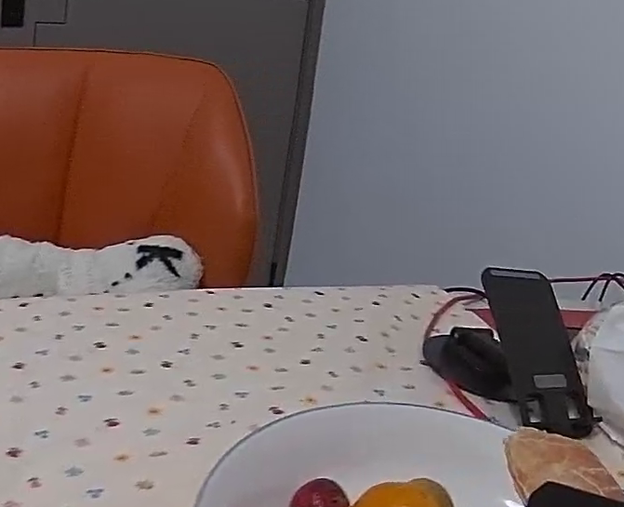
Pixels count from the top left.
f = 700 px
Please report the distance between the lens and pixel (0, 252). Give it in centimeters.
66.7 centimeters

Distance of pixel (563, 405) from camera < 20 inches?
yes

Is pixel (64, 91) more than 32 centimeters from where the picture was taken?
yes

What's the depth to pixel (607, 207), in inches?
39.8 inches

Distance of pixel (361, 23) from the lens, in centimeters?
159.4 centimeters

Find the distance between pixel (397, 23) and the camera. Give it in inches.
57.9 inches

